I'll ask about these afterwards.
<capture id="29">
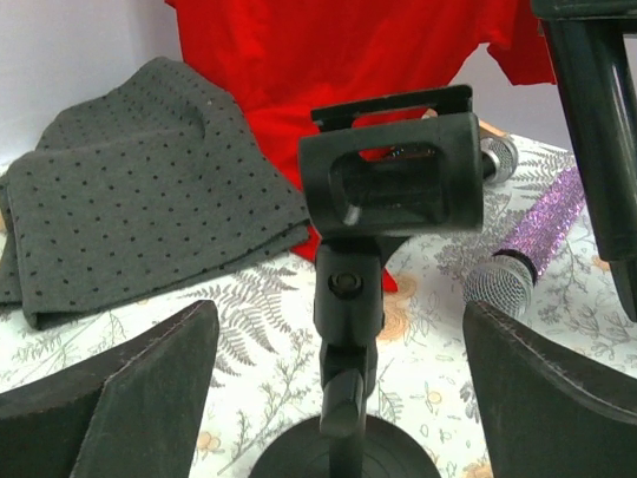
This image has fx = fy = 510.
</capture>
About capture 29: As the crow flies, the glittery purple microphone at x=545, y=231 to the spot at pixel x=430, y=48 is 188mm.
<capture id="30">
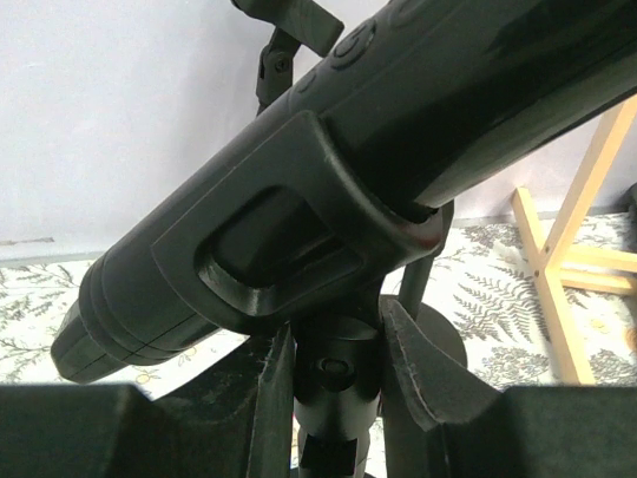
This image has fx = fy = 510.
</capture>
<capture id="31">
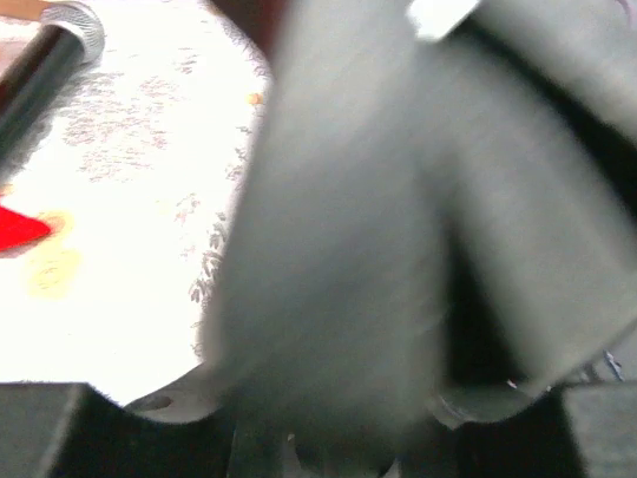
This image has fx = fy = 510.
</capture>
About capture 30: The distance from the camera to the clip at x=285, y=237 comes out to 91mm.
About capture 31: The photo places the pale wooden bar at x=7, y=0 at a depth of 501mm.
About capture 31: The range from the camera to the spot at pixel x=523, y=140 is 85mm.
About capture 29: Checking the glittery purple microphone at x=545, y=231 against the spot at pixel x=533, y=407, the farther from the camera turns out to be the glittery purple microphone at x=545, y=231.
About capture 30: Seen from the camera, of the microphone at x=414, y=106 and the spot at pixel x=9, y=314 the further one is the spot at pixel x=9, y=314.
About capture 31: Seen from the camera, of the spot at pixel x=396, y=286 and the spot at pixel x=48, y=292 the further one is the spot at pixel x=48, y=292.
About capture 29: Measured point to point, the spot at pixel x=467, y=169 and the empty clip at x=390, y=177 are 20mm apart.
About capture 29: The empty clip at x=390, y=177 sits 129mm from the camera.
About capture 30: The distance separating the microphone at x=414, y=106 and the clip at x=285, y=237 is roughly 32mm.
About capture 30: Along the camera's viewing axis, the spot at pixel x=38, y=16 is 342mm out.
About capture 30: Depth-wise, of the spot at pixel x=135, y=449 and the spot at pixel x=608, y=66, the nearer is the spot at pixel x=135, y=449.
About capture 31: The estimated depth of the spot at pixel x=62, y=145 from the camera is 382mm.
